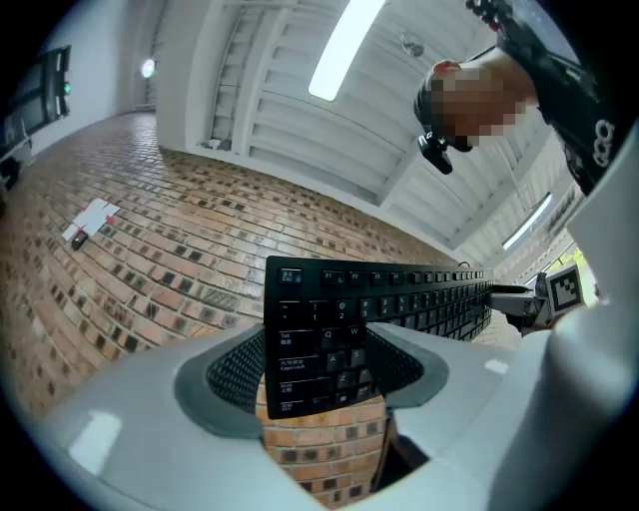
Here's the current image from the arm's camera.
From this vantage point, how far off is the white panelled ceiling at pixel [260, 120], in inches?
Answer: 42.8 inches
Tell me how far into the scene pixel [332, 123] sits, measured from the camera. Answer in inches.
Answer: 43.5 inches
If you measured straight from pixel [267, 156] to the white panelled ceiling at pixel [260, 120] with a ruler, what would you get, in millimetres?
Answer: 359 millimetres
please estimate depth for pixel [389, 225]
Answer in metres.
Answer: 1.309 metres
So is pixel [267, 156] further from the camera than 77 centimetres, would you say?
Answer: Yes
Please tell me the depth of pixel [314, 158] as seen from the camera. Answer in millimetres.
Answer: 1352 millimetres
